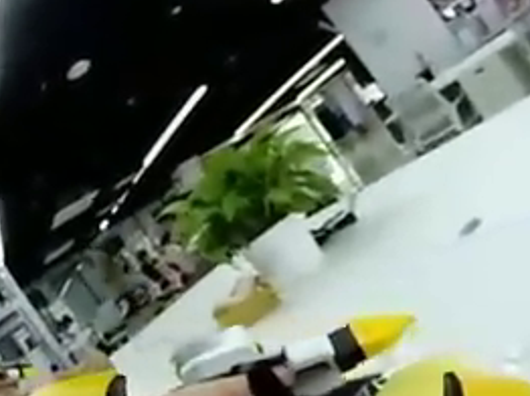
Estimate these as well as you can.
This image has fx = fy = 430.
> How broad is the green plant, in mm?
186 mm.
